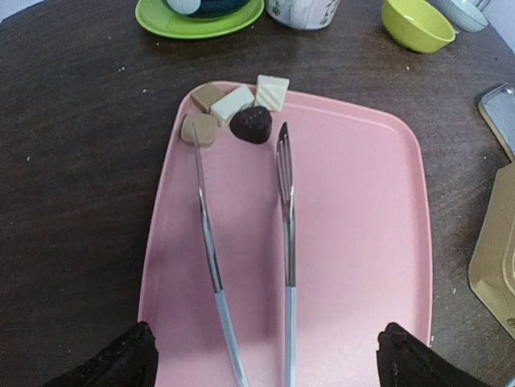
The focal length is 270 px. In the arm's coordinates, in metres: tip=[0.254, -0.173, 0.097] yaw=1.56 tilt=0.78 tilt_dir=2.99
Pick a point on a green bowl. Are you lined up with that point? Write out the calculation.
Green bowl: pixel (417, 30)
Going straight down, the gripper lands at: (250, 320)
Offset right in the image ≈ 0.188 m
Offset up in the image ≈ 0.298 m
Image right, in the arm's axes = (cos(yaw), sin(yaw)) = (cos(1.56), sin(1.56)) = (0.011, 1.000)
Image up, in the arm's axes = (-sin(yaw), cos(yaw)) = (-1.000, 0.011)
Move = offset right · image right + offset up · image up = 0.188 · (0.011, 1.000) + 0.298 · (-1.000, 0.011) = (-0.296, 0.191) m
Goal = tip + move = (0.254, -0.173) + (-0.296, 0.191) = (-0.042, 0.018) m
Distance to move = √((-0.296)² + 0.191²) = 0.352 m
Lined up (within 0.02 m)? 0.352 ≥ 0.02, so no
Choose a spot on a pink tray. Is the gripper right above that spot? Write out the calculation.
Pink tray: pixel (365, 277)
Going straight down, the gripper lands at: (250, 320)
Offset right in the image ≈ 0.089 m
Offset up in the image ≈ 0.029 m
Image right, in the arm's axes = (cos(yaw), sin(yaw)) = (cos(1.56), sin(1.56)) = (0.011, 1.000)
Image up, in the arm's axes = (-sin(yaw), cos(yaw)) = (-1.000, 0.011)
Move = offset right · image right + offset up · image up = 0.089 · (0.011, 1.000) + 0.029 · (-1.000, 0.011) = (-0.028, 0.089) m
Goal = tip + move = (0.254, -0.173) + (-0.028, 0.089) = (0.226, -0.084) m
Distance to move = √((-0.028)² + 0.089²) = 0.093 m
Lined up (within 0.02 m)? 0.093 ≥ 0.02, so no
